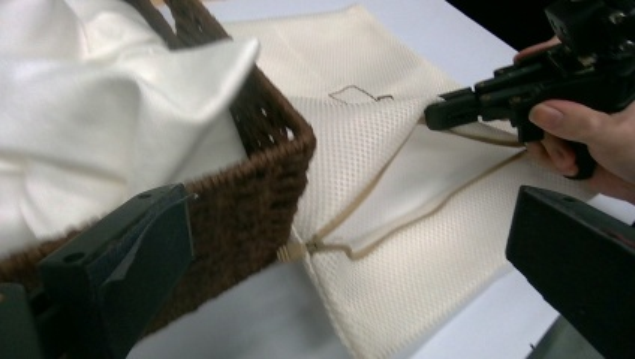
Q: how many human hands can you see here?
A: just one
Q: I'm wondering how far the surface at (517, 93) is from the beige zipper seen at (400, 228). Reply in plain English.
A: It's about 0.13 m.
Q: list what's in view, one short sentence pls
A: There's a woven basket with white cloth in it, a white mesh bag with a zipper, a hand holding a black gripper device, and dark gripper jaws on a white table.
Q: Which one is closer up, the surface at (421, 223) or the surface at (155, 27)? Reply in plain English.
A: The closer one is the surface at (155, 27).
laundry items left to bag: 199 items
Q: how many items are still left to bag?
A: 199 items
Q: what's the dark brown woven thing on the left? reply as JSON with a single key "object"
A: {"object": "basket"}
